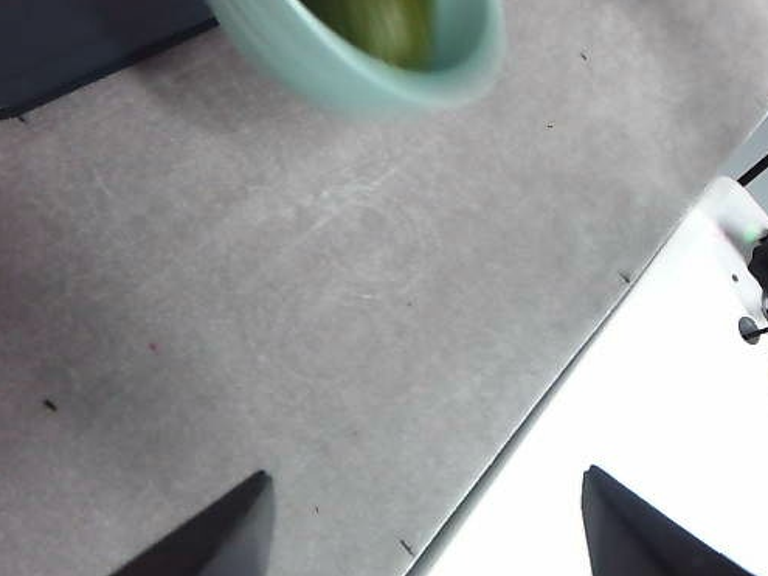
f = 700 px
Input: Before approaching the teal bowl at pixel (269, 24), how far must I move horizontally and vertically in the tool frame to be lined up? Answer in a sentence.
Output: The gripper should go 0.05 m left and 0.08 m up.
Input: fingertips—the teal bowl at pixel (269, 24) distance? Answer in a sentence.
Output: I'd put it at 0.18 m.
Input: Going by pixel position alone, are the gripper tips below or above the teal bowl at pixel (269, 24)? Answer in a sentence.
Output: The gripper tips appear below the teal bowl at pixel (269, 24) in the shot.
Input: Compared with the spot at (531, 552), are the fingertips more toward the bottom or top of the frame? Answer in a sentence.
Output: The fingertips are closer to the top edge than the spot at (531, 552).
